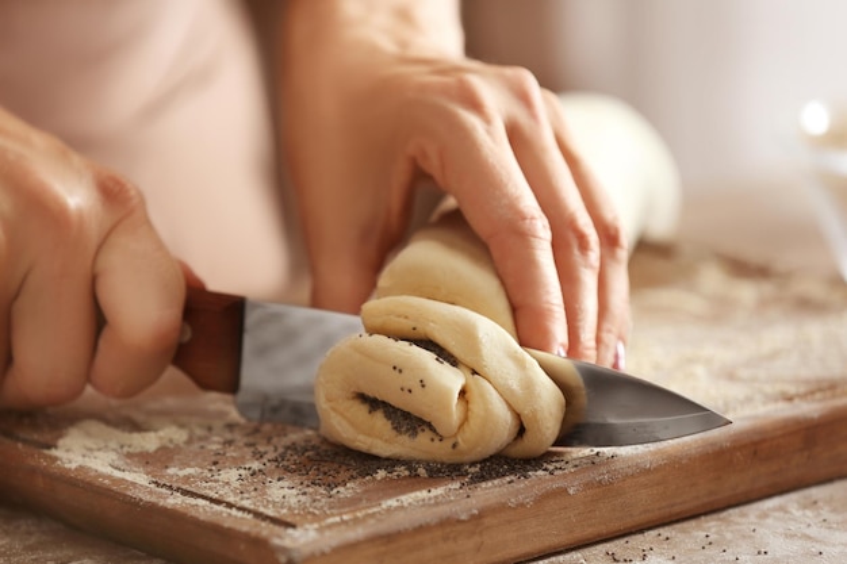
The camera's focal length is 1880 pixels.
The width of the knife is 4.0 cm.
